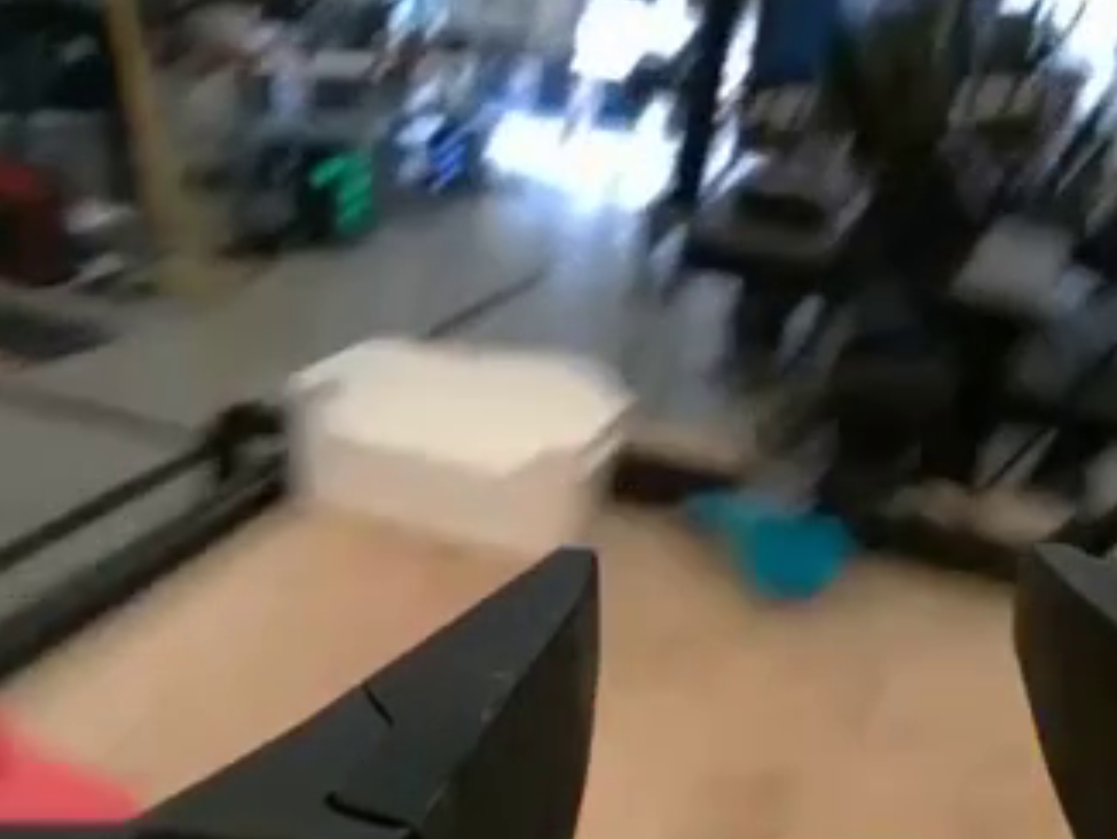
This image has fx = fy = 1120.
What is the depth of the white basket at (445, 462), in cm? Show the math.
Physical size ≈ 20.2 cm
Opposite edges: (290, 417), (610, 462)
Size in the image = sqrt((610 - 290)^2 + (462 - 417)^2) = 323 px
Depth = focal length * physical size / size in the image = 1120 * 20.2 / 323 = 70.0 cm
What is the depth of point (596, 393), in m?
0.77
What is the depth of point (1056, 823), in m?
0.53
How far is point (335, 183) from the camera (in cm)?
441.4
